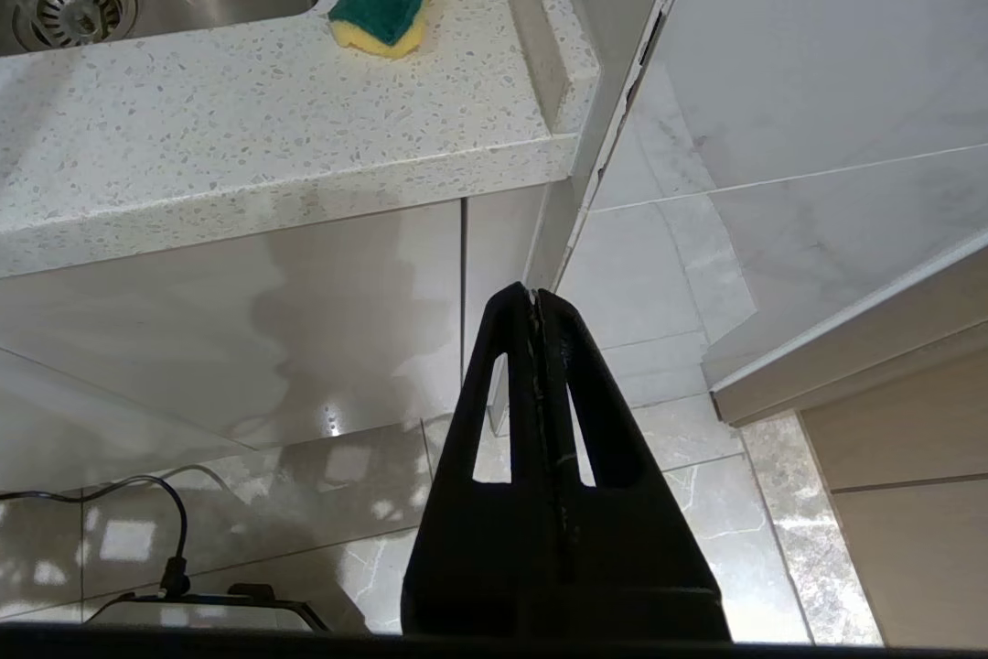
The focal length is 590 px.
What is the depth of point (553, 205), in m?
0.35
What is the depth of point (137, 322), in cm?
41.3
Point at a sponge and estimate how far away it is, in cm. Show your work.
Pixel: (389, 28)
Opposite edges: (332, 29), (424, 29)
Apparent size = 424 - 332 = 92 px
True size ≈ 4.4 cm
Depth = focal length × true size / apparent size = 590 × 4.4 / 92 = 28.2 cm
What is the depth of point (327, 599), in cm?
96.2
